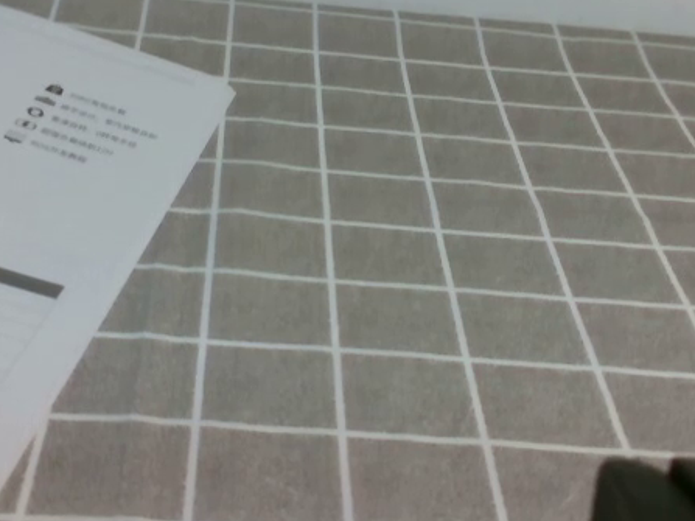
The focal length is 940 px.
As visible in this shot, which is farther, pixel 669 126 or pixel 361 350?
pixel 669 126

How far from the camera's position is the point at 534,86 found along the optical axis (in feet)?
1.760

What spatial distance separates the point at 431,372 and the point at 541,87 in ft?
0.802

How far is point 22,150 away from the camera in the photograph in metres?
0.402

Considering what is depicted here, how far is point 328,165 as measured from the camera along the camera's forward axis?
0.442 meters

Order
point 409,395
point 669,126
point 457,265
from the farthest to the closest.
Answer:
1. point 669,126
2. point 457,265
3. point 409,395

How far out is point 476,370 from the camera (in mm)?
354

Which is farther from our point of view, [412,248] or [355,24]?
[355,24]

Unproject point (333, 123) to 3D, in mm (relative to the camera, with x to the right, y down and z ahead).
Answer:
(-7, -68, 473)

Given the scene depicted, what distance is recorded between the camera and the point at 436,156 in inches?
18.28

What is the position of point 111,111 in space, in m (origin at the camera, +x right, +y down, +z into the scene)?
(-0.111, -0.071, 0.441)

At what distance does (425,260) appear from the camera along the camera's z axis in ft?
1.310

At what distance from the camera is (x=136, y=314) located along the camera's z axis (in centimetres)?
34.3

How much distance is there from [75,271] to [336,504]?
13.6 cm

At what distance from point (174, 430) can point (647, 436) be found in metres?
0.168

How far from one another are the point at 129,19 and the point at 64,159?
0.479ft

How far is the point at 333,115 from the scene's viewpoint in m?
0.478

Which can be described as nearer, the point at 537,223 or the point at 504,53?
the point at 537,223

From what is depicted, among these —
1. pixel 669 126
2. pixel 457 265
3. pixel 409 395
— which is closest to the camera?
pixel 409 395

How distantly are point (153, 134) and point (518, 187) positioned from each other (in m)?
0.174

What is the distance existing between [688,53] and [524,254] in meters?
0.259

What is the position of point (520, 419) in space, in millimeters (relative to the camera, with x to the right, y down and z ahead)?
(61, 56, 339)

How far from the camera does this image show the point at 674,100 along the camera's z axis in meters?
0.551
